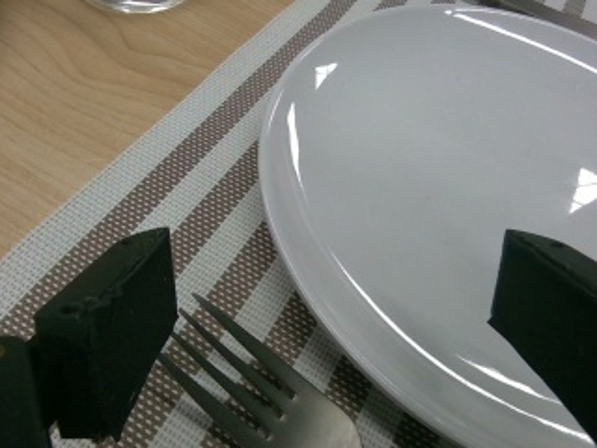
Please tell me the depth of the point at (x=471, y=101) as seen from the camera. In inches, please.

Approx. 7.2 in.

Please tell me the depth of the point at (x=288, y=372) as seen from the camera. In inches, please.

Approx. 4.6 in.

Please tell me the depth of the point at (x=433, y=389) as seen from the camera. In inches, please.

Approx. 4.2 in.

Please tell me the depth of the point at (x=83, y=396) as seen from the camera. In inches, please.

Approx. 2.4 in.

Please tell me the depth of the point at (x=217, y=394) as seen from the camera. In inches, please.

Approx. 4.4 in.

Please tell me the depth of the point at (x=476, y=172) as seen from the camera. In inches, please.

Approx. 6.4 in.

